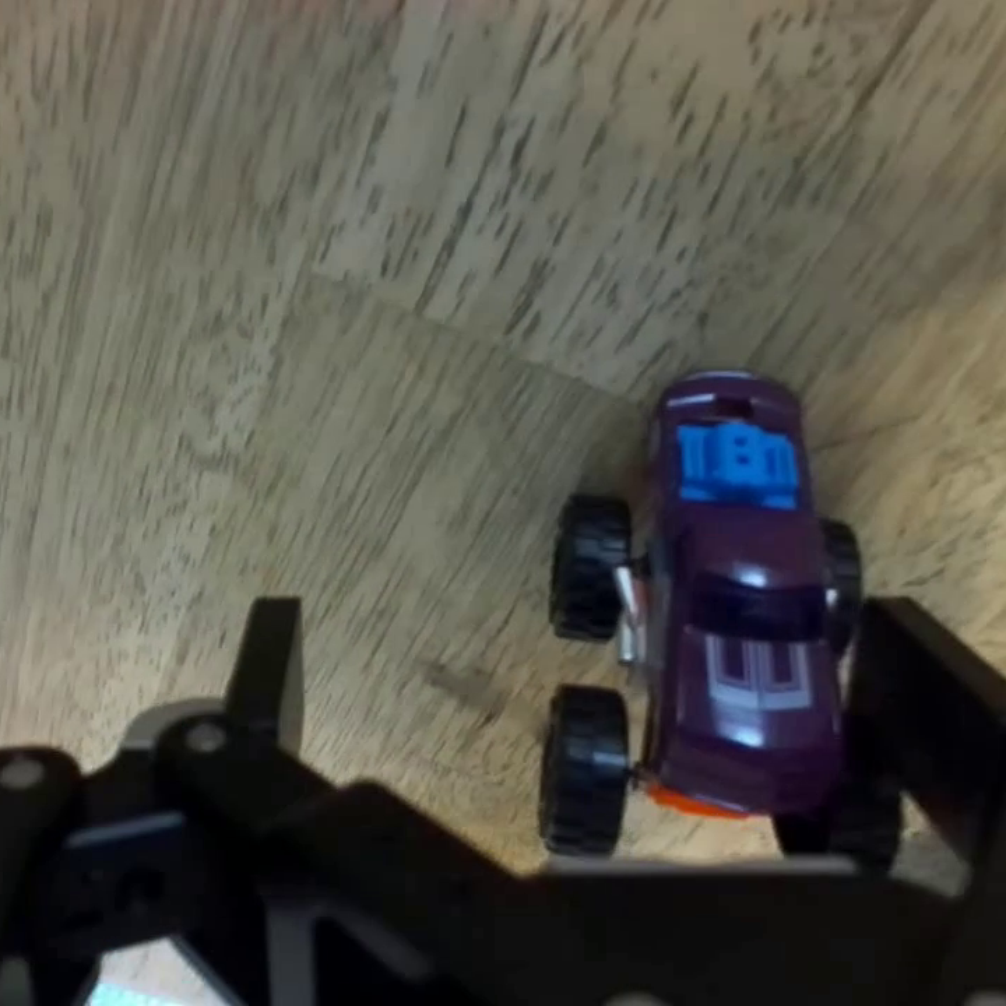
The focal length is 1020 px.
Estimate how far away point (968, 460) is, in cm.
18.4
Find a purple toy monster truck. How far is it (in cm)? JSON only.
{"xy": [727, 609], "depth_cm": 14.8}
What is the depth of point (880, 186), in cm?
15.6
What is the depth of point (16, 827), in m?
0.098
